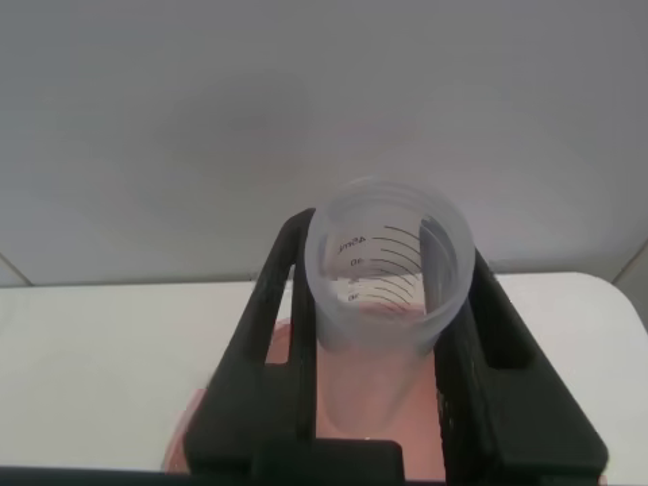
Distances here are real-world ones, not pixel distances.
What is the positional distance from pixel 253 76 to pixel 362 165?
6.7 cm

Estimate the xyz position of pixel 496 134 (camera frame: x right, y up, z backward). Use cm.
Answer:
(8.0, 5.1, -20.3)

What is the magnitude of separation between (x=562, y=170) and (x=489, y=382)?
0.187 m

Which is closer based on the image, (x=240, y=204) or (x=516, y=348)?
(x=516, y=348)

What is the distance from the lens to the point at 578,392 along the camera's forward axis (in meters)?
0.233

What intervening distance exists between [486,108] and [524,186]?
59 millimetres

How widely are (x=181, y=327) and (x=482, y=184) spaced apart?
0.192m

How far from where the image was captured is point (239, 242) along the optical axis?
0.260m

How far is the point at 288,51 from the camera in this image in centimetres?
17.1

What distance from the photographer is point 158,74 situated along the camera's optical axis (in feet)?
0.585

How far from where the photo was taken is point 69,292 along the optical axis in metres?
0.287

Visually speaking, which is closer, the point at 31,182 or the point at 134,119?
the point at 134,119

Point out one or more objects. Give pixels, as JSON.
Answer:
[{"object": "clear graduated test tube", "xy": [386, 292]}]

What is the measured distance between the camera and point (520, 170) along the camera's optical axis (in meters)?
0.220

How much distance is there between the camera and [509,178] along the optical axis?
0.734 ft

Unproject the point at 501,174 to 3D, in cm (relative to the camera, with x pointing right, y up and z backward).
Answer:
(9.1, 3.5, -22.2)

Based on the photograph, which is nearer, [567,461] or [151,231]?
[567,461]

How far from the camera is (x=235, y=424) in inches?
2.57
